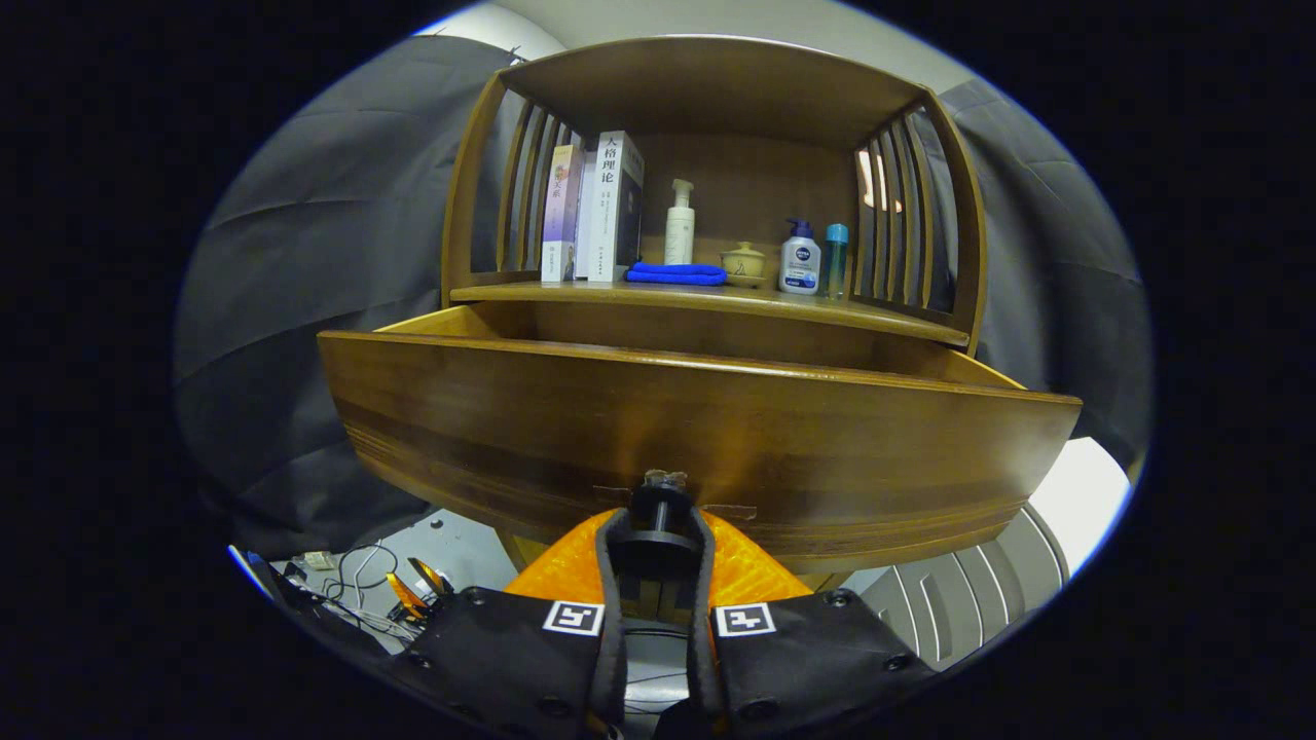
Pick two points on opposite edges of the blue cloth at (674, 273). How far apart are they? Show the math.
Actual size ≈ 13.7 cm
Opposite edges: (626, 272), (726, 275)
Size in pixels = √((726 - 626)² + (275 - 272)²) = 100 px
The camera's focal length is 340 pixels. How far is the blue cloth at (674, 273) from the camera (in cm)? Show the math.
Depth = focal length × actual size / size in pixels = 340 × 13.7 / 100 = 46.6 cm
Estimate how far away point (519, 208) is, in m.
0.40
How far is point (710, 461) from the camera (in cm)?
14.6
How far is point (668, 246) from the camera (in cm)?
48.0
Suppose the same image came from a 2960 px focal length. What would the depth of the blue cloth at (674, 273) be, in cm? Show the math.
Depth = focal length × actual size / size in pixels = 2960 × 13.7 / 100 = 405.5 cm
